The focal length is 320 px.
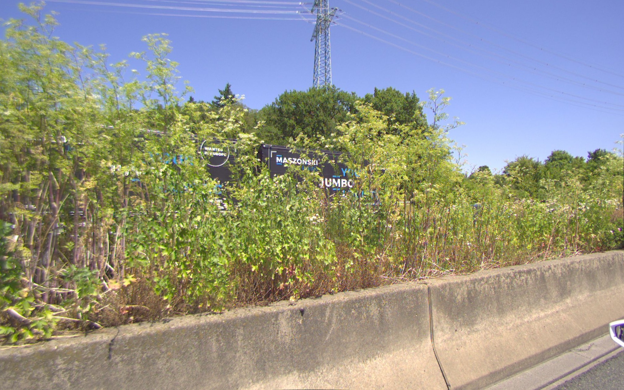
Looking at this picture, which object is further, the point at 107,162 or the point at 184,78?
the point at 107,162

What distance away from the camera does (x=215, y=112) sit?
2569 mm

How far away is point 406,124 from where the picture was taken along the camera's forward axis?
3.31 m

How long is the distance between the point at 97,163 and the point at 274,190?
131 cm

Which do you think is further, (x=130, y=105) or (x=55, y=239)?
(x=55, y=239)

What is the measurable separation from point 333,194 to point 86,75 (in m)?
2.20

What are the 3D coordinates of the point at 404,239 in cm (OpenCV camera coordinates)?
(95, 43, 337)

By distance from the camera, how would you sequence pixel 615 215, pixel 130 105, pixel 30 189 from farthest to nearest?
pixel 615 215, pixel 130 105, pixel 30 189

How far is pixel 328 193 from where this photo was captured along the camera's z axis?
11.0 ft

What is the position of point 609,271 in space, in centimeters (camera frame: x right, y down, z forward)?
(415, 100, 449)

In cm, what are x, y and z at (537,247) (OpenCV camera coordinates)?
(329, 71, 473)

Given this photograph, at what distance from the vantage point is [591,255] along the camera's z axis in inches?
168

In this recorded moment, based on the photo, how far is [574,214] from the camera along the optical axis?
4.74 meters

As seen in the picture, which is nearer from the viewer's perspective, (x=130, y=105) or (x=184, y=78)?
(x=184, y=78)

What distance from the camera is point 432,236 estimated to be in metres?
3.89

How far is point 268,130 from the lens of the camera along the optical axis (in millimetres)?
52037

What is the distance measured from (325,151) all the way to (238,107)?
912 millimetres

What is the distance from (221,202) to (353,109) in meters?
1.29

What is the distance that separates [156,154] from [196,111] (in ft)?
1.41

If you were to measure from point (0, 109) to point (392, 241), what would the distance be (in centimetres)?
343

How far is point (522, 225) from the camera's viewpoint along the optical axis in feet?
15.2

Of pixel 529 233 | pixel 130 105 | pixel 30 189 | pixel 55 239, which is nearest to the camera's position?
pixel 30 189

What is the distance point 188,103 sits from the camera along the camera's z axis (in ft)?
7.75
